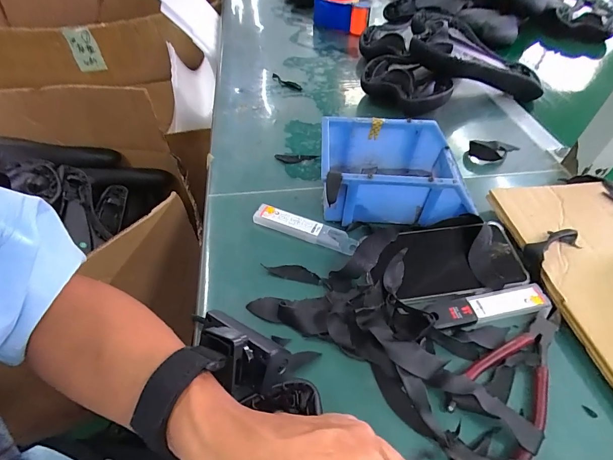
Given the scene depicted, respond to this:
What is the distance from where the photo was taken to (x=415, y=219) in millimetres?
402

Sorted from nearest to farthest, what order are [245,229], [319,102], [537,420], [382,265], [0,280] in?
[0,280]
[537,420]
[382,265]
[245,229]
[319,102]

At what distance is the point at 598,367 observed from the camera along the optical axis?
0.978 ft

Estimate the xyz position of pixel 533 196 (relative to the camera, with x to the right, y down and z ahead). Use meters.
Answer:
(0.281, -0.041, 0.423)

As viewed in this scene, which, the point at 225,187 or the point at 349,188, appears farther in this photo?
the point at 225,187

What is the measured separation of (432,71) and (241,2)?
2.703 ft

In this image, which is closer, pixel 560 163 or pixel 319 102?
pixel 560 163

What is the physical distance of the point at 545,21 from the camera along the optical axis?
879 millimetres

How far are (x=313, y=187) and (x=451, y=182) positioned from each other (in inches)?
6.78

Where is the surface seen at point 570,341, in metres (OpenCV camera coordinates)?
(0.243, 0.103, 0.315)

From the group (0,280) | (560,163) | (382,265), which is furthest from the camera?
(560,163)

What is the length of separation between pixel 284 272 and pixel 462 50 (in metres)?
0.509

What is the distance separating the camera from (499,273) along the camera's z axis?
352mm

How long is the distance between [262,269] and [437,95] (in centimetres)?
41.6

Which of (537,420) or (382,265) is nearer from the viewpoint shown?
(537,420)

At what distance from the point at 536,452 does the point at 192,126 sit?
2.915ft

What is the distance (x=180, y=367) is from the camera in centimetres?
20.6

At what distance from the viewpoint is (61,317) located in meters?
0.234

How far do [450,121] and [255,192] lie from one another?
1.230 ft

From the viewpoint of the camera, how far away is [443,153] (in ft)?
1.460

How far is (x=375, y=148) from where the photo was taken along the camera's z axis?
1.489 feet

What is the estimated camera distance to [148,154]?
2.622ft

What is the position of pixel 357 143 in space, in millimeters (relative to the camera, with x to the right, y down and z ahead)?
(66, -113, 448)
